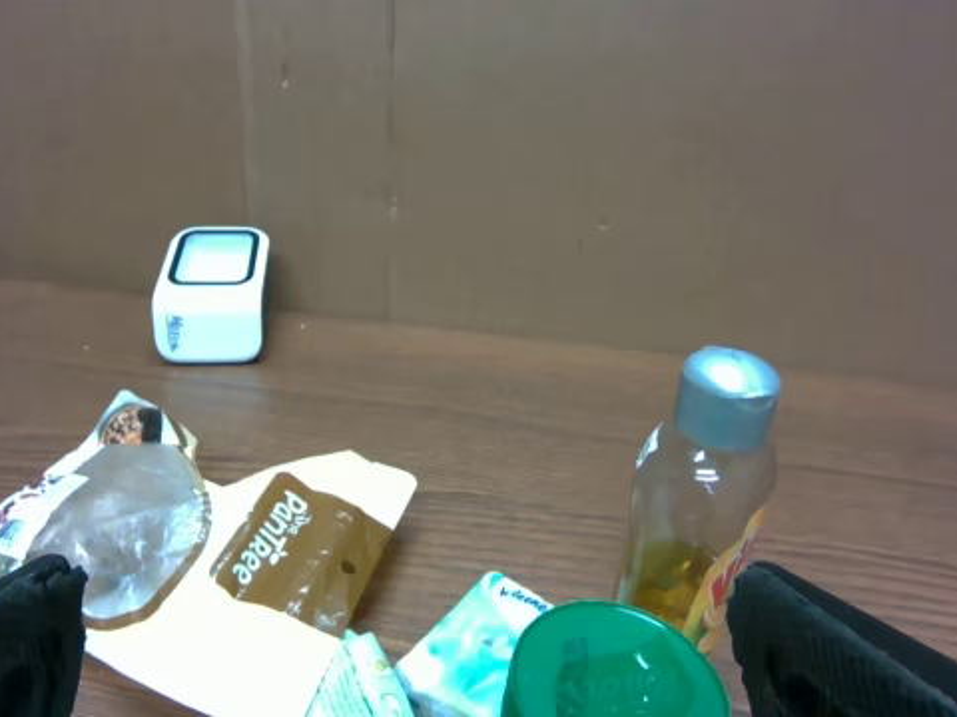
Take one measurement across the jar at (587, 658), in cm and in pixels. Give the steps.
True size ≈ 6.1 cm
Edge pixels: (513, 658), (704, 658)
Size in pixels = 704 - 513 = 191 px
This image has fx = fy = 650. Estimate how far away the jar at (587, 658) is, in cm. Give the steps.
Depth = focal length * true size / size in pixels = 650 * 6.1 / 191 = 20.8 cm
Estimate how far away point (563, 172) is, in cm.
56.3
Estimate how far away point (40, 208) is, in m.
0.696
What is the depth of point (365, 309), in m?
0.659
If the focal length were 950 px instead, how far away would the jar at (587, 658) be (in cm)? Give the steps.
Depth = focal length * true size / size in pixels = 950 * 6.1 / 191 = 30.3 cm
